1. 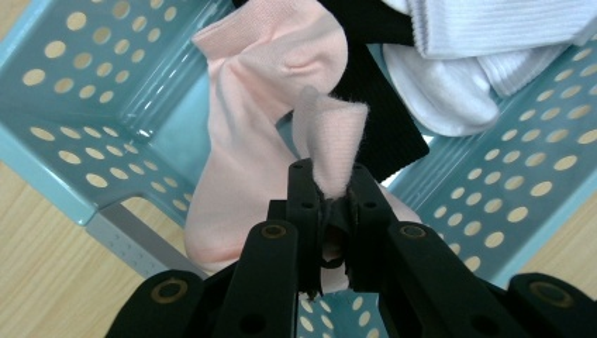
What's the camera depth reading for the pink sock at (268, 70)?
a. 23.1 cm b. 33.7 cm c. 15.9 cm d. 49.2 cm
c
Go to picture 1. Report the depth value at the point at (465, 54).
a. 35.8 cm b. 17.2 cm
b
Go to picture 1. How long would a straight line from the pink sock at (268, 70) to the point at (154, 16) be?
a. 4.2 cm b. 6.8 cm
b
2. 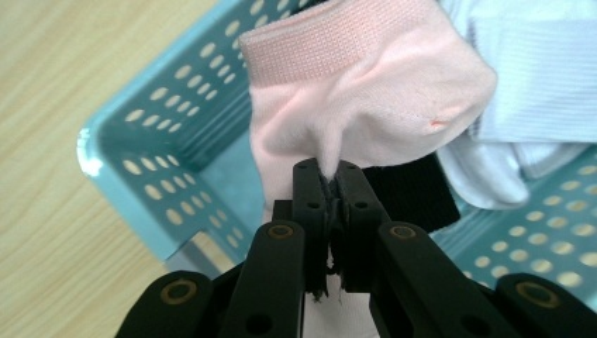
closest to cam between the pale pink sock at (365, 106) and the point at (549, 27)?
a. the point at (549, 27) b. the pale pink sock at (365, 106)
b
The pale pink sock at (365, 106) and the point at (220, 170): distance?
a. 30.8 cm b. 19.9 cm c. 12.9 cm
c
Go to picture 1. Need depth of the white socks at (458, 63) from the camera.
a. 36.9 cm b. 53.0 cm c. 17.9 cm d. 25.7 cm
c
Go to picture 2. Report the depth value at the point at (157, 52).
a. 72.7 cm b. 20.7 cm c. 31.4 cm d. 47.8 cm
b
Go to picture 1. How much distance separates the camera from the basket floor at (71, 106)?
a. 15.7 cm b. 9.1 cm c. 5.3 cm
a
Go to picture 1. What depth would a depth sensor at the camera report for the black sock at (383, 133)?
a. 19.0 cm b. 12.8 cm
a
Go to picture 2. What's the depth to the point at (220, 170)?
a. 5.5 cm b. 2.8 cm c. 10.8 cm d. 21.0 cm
d
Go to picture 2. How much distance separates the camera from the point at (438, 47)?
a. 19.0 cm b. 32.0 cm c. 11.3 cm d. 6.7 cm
c
